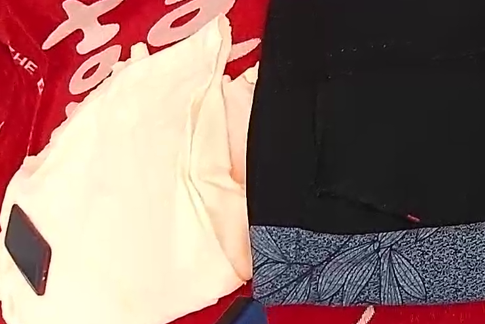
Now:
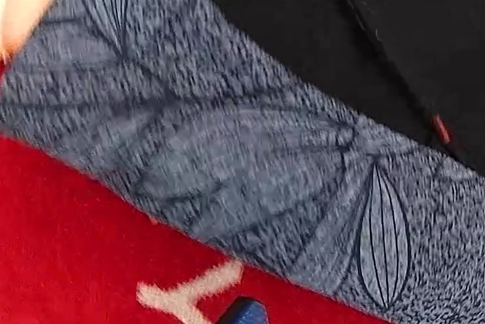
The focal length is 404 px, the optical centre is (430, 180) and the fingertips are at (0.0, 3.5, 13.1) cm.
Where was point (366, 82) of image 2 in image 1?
[375, 219]
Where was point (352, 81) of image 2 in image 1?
[369, 222]
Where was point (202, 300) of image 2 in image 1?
out of view
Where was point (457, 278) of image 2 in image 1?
[447, 275]
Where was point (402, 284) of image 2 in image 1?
[424, 287]
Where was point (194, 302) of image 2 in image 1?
out of view
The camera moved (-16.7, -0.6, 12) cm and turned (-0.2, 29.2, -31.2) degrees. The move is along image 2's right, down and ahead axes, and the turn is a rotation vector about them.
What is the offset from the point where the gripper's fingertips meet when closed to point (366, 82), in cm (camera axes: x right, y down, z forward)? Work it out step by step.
Same point in image 1: (375, 219)
Lens distortion: small
Without the rotation = (375, 219) rotated by (0.2, -29.2, 31.2) degrees = (122, 119)
Shift in x = 122 - 366 = -244 px
Pixels from centre = 122 - 430 = -308 px
Depth = (focal length * move right - pixels from centre * move ahead) / shift = (404 * (-16.7) - (-308) * 12) / (-244) = (-6746.8 - (-3696)) / (-244) = -3050.8 / (-244) = 12.5 cm
Right of the camera = (x - centre x) * depth / focal length = (366 - 430) * 12.5 / 404 = -2.0 cm
Down from the camera = (y - centre y) * depth / focal length = (82 - 180) * 12.5 / 404 = -3.0 cm
From the fingertips = (right, down, depth) - fingertips = (-2.0, -3.0, 12.5) - (0.0, 3.5, 13.1) = (-2.0, -6.5, -0.6) cm
Would the fingertips close on that exact spot? no
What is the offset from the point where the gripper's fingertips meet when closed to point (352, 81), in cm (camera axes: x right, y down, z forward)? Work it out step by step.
Same point in image 1: (369, 222)
Lens distortion: small
Without the rotation = (369, 222) rotated by (0.2, -29.2, 31.2) degrees = (111, 118)
Shift in x = 111 - 352 = -241 px
Pixels from centre = 111 - 430 = -319 px
Depth = (focal length * move right - pixels from centre * move ahead) / shift = (404 * (-16.7) - (-319) * 12) / (-241) = (-6746.8 - (-3828)) / (-241) = -2918.8 / (-241) = 12.1 cm
Right of the camera = (x - centre x) * depth / focal length = (352 - 430) * 12.1 / 404 = -2.3 cm
Down from the camera = (y - centre y) * depth / focal length = (81 - 180) * 12.1 / 404 = -3.0 cm
From the fingertips = (right, down, depth) - fingertips = (-2.3, -3.0, 12.1) - (0.0, 3.5, 13.1) = (-2.3, -6.5, -1.0) cm
Would the fingertips close on that exact spot? no
